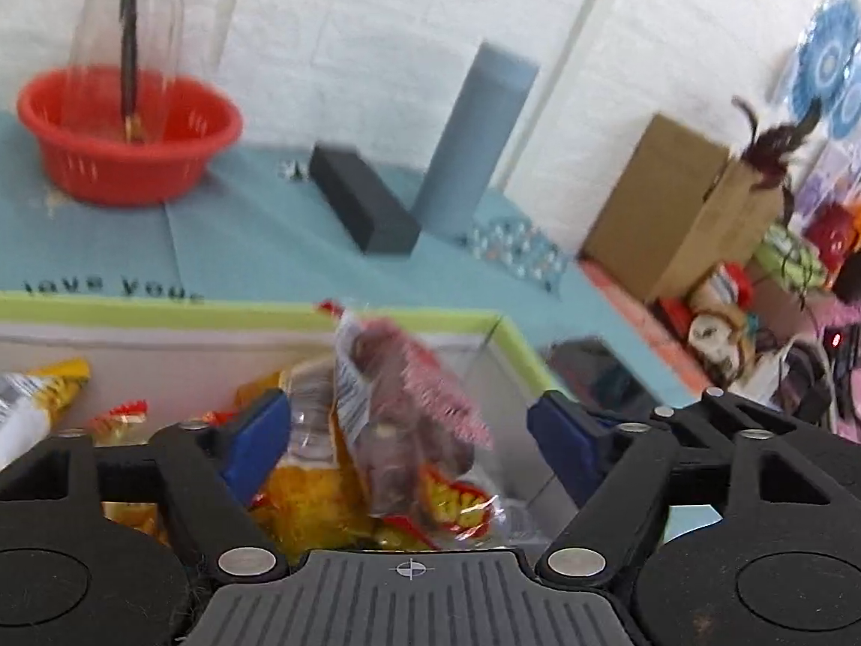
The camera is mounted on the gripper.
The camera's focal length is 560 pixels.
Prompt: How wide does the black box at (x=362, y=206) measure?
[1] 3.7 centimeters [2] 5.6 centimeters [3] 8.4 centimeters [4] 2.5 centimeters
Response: [2]

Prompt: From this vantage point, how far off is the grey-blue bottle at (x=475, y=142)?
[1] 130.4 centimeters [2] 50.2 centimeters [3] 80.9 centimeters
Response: [2]

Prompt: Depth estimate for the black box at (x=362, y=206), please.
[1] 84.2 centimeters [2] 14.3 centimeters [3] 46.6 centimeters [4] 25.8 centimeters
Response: [3]

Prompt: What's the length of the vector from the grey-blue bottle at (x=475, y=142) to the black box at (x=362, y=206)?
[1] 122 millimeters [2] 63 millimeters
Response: [1]

